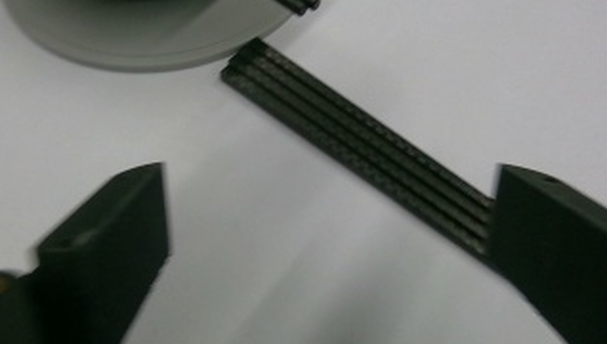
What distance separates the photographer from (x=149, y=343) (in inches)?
5.28

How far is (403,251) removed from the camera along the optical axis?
0.150 meters

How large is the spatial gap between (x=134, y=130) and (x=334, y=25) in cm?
10.1

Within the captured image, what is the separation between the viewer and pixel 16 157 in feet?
0.515

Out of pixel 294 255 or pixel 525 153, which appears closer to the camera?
pixel 294 255

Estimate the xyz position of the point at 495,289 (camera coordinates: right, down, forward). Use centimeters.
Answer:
(6.7, 4.1, 14.7)

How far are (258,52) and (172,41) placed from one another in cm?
3.8

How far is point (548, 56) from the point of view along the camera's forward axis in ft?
0.622

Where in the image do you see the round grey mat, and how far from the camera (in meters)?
(79,35), 0.177 meters

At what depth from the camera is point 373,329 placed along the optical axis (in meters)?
0.140

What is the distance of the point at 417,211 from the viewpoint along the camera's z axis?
153 mm

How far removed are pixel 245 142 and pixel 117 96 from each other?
0.192 feet

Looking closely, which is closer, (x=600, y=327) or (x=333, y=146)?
(x=600, y=327)

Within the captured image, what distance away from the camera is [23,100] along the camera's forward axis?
167 millimetres

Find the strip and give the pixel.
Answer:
(355,134)

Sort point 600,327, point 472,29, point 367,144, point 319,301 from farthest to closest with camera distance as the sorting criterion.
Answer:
1. point 472,29
2. point 367,144
3. point 319,301
4. point 600,327

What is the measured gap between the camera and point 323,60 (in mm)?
182

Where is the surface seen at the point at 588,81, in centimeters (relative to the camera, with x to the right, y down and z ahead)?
(12.6, -4.0, 18.5)

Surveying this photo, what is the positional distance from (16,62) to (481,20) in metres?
0.213
